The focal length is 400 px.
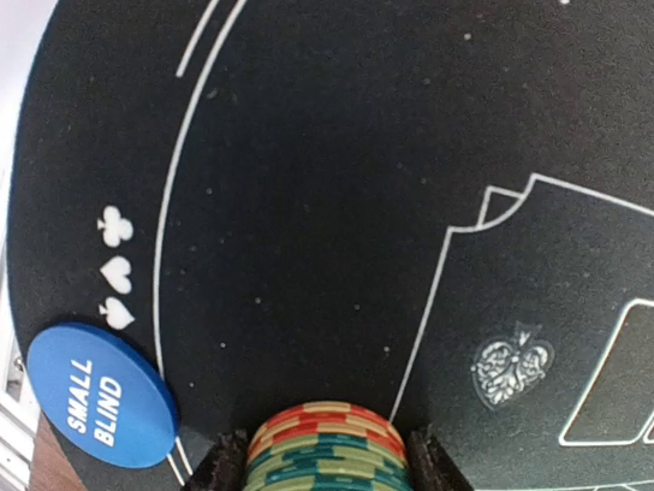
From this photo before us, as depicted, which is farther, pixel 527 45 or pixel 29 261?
pixel 29 261

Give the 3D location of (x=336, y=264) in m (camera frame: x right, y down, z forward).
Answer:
(0.002, 0.004, 0.079)

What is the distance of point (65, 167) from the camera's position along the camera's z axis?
0.256 ft

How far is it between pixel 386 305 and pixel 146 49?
72 mm

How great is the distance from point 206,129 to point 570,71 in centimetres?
7.2

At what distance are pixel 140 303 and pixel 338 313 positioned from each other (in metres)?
0.04

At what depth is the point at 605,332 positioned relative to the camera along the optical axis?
80mm

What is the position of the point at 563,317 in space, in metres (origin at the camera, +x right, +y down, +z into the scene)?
(0.053, 0.016, 0.080)

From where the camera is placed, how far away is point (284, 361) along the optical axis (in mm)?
87

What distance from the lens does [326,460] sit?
0.225 feet

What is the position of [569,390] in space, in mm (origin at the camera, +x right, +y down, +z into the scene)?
(61, 37, 85)

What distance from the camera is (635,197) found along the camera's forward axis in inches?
2.77

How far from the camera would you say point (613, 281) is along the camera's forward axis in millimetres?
76

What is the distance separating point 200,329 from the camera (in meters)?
0.09

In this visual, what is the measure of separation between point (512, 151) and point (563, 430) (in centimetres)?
7.6

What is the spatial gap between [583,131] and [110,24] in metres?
0.10

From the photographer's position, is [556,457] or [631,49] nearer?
[631,49]

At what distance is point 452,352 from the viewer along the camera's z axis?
0.08 m

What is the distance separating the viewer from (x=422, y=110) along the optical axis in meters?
0.07

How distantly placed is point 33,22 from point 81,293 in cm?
10.3
